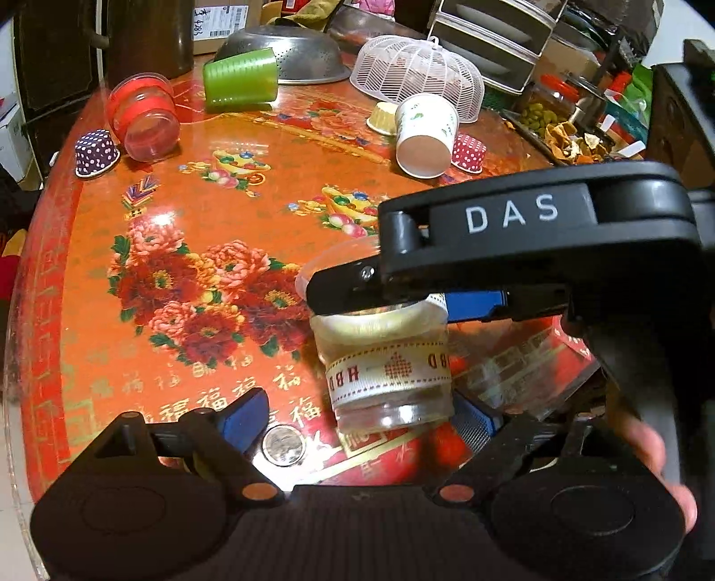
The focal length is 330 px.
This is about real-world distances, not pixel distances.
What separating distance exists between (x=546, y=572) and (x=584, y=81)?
781 millimetres

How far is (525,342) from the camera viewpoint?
0.230 meters

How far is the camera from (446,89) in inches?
14.93

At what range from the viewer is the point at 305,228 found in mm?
235

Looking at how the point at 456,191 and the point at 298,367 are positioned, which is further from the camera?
the point at 298,367

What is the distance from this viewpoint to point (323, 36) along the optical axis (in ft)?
1.333

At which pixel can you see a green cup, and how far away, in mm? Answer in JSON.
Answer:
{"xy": [239, 81], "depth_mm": 281}

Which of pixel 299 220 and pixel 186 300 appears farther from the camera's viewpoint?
pixel 299 220

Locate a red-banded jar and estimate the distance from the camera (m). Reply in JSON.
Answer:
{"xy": [145, 119], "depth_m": 0.198}

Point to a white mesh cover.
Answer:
(418,76)

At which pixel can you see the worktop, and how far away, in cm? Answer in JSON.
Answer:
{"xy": [188, 210], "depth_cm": 22.0}

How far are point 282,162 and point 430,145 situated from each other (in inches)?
5.30

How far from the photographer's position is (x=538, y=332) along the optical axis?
0.238 metres

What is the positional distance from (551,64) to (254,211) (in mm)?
1036

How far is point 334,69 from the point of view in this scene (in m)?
0.431

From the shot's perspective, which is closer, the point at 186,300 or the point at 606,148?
the point at 186,300

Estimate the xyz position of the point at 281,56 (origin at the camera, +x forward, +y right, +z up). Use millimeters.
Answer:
(374, -112, 385)

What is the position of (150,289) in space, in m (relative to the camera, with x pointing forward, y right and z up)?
(0.179, -0.129, 0.017)

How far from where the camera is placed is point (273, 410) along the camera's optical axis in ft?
0.533

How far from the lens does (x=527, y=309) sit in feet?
0.481

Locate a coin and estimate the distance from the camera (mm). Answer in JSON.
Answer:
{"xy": [284, 445], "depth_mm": 154}

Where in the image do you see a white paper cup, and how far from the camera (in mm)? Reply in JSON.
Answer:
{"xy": [425, 134], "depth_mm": 259}

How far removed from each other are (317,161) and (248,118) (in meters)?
0.116
